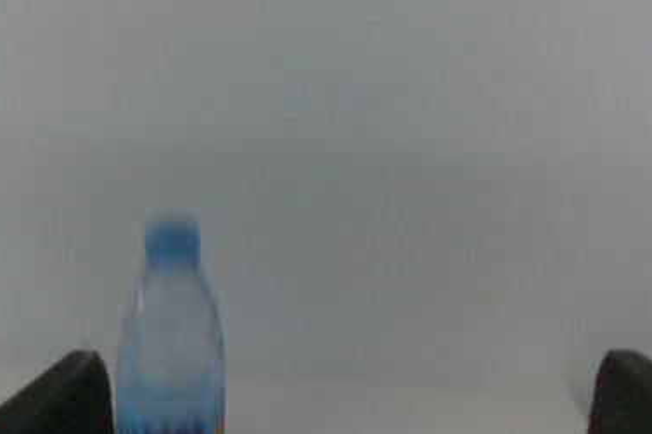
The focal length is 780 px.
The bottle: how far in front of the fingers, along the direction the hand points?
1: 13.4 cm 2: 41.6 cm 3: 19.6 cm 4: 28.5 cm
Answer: 4
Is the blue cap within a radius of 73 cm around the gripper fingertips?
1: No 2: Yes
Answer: 2
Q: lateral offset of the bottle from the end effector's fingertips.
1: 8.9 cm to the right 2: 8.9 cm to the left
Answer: 2
